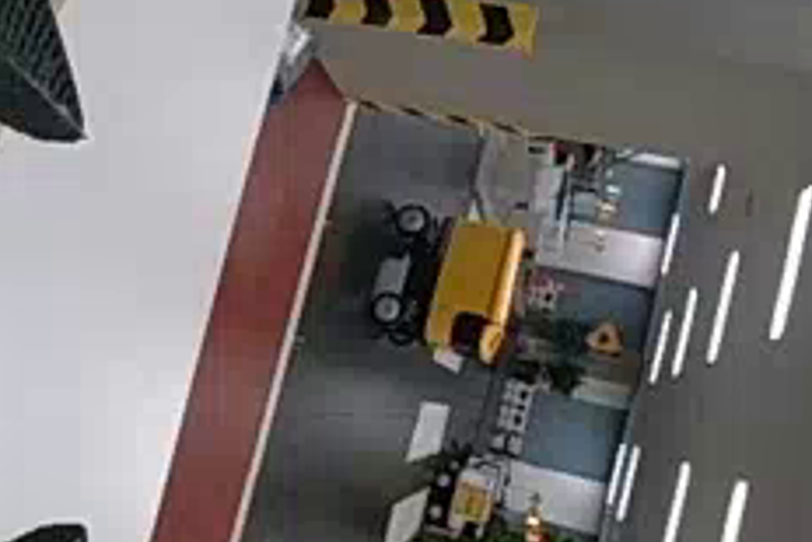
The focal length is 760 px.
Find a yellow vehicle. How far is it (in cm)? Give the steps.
Pixel: (442, 288)
Edge pixels: (432, 345), (462, 223)
Span in the image = √((462 - 432)² + (345 - 223)²) = 126 px
Real span ≈ 70.7 cm
Depth = focal length × real span / span in the image = 760 × 70.7 / 126 = 426.4 cm
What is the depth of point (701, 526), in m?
7.075
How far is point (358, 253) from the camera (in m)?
3.941
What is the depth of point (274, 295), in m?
2.968
